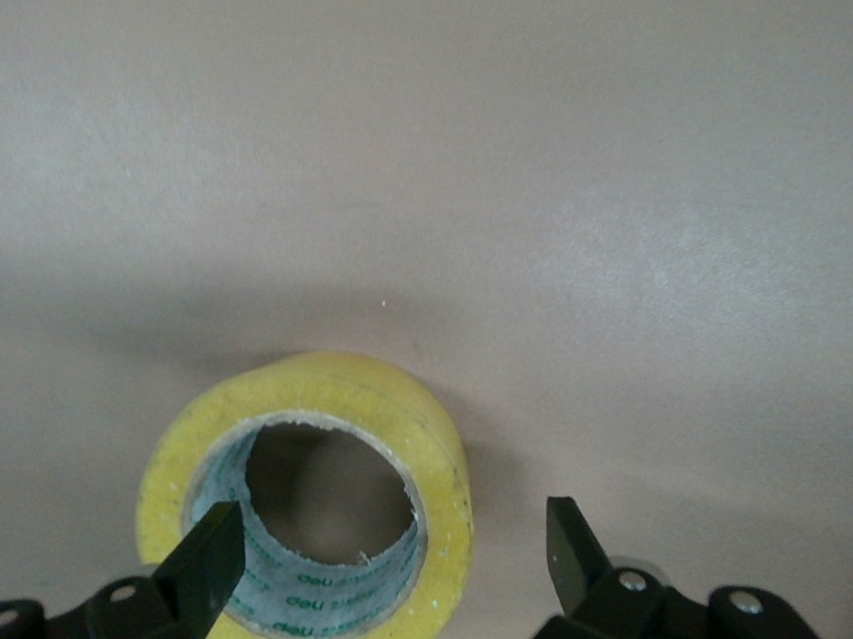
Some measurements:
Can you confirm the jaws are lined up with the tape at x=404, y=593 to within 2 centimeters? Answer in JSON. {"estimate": false}
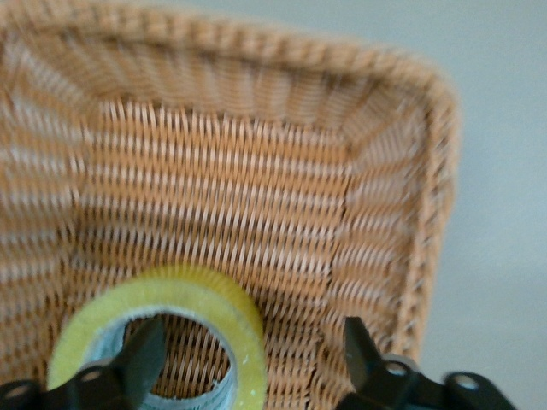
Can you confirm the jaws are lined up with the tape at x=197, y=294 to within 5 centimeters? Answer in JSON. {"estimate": true}
